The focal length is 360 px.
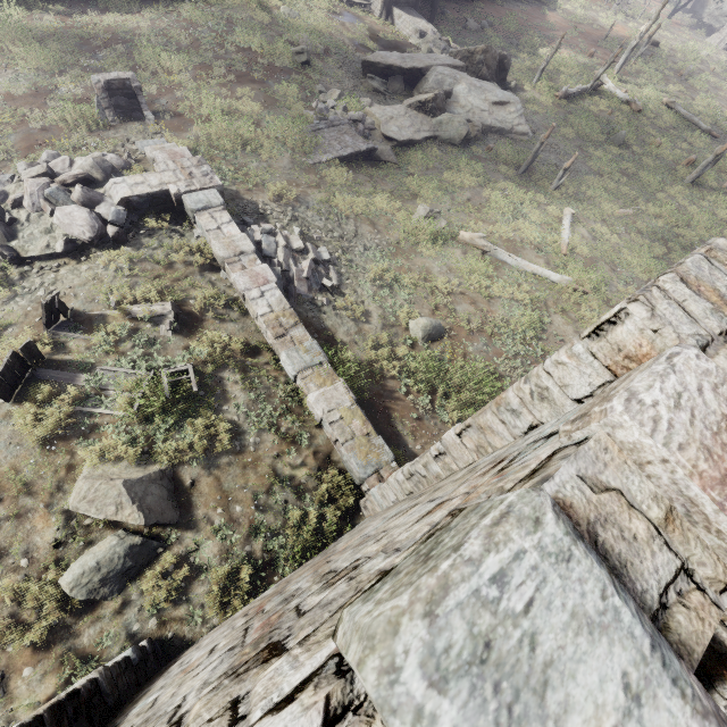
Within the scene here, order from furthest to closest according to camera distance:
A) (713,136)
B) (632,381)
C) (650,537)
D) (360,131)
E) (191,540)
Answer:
(713,136)
(360,131)
(191,540)
(632,381)
(650,537)

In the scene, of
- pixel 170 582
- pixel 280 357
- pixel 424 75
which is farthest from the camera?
pixel 424 75

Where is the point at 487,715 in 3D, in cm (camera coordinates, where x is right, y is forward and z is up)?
(25, 73, -70)

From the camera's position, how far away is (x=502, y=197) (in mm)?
14781

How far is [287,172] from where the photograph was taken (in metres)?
12.7

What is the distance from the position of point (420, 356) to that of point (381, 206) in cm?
695

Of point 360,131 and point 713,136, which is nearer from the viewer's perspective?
point 360,131

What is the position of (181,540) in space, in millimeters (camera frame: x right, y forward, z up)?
(-3021, 6023, -2927)

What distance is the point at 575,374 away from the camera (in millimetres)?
2184

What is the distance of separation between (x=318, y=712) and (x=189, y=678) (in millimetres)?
2291

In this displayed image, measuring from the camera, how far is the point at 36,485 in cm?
594

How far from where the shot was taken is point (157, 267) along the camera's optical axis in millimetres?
8703

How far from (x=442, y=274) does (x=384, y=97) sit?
13.6m

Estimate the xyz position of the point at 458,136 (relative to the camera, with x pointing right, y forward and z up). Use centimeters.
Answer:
(453, 1738, 1083)

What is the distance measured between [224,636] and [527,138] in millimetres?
25188

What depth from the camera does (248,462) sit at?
22.9 feet

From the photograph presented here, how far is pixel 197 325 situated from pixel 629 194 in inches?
908

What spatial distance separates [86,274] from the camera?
26.7 feet

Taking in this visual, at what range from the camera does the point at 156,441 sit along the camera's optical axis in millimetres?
6664

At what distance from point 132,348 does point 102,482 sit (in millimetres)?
2989

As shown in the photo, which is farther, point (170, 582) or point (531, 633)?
point (170, 582)

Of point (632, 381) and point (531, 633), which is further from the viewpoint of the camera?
point (632, 381)

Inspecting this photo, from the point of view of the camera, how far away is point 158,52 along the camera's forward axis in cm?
1536
